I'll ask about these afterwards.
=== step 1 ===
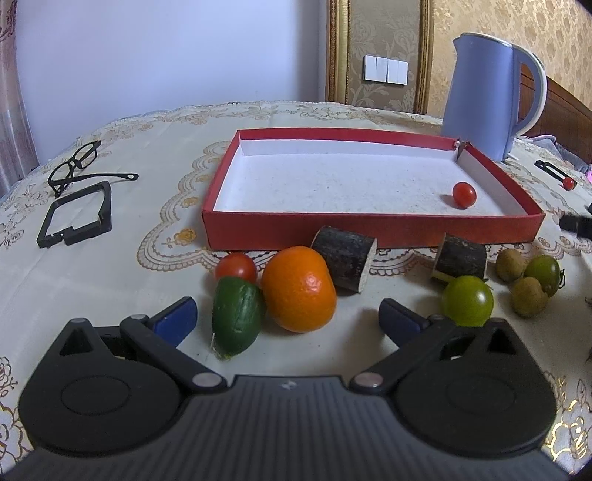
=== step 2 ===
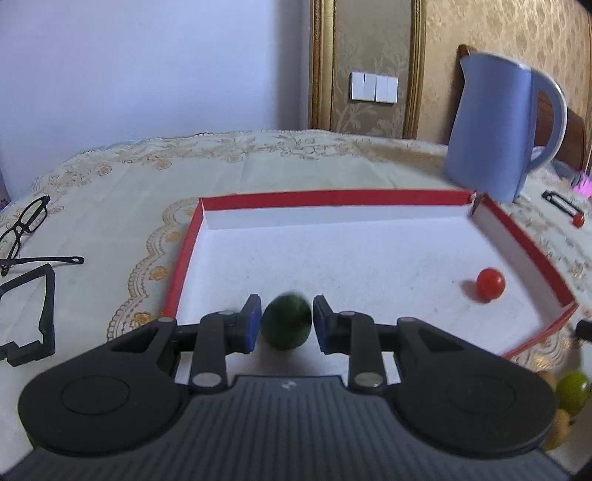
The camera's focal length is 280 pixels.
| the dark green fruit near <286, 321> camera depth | 14.1 centimeters |
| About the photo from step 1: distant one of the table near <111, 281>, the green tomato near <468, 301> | the table |
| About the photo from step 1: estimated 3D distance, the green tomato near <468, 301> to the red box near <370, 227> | 8.3 centimeters |
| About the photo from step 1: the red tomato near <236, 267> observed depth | 15.1 centimeters |
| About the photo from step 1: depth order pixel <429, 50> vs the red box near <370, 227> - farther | pixel <429, 50> |
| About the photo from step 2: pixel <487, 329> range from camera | 16.1 centimeters |
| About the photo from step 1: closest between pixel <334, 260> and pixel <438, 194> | pixel <334, 260> |
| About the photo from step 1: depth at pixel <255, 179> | 28.2 centimeters |
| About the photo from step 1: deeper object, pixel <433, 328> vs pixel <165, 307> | pixel <165, 307> |
